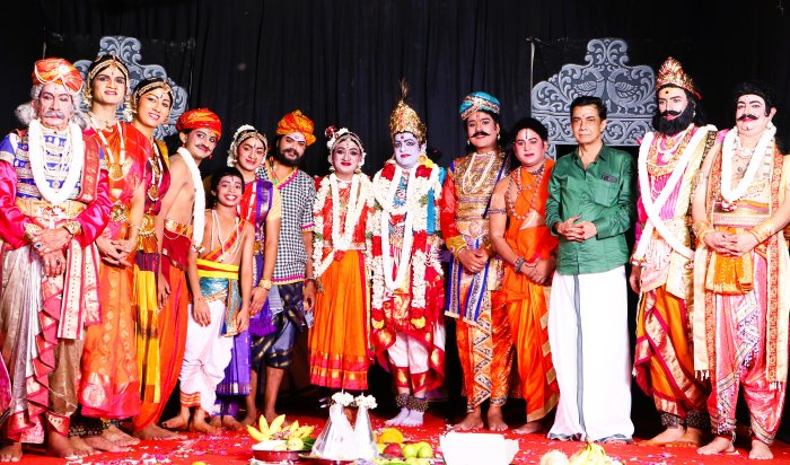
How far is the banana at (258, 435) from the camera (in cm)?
453.5
